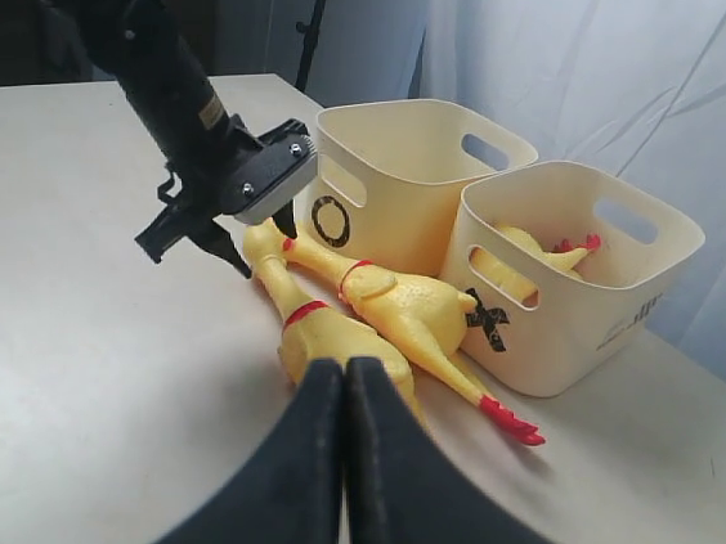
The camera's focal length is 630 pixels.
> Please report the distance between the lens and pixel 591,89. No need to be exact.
869 millimetres
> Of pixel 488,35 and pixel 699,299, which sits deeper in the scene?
pixel 488,35
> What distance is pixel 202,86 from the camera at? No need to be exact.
406 millimetres
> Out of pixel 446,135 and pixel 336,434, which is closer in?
pixel 336,434
